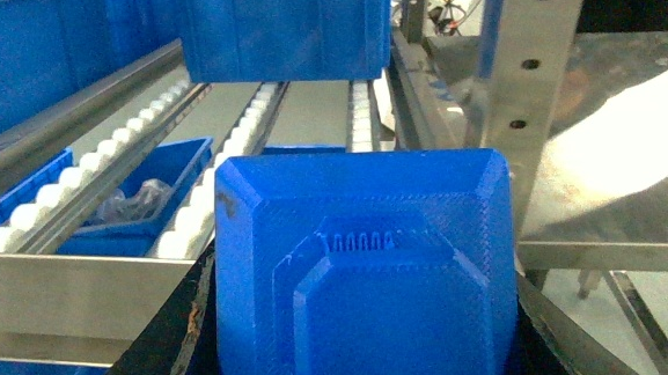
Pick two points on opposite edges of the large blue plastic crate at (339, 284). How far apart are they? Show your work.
Physical size ≈ 4.5 cm
Endpoints: (216, 287), (514, 280)
Size in the image = sqrt((514 - 216)^2 + (287 - 280)^2) = 298 px
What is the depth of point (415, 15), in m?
0.991
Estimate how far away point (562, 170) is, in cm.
58.8
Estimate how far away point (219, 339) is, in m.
0.070
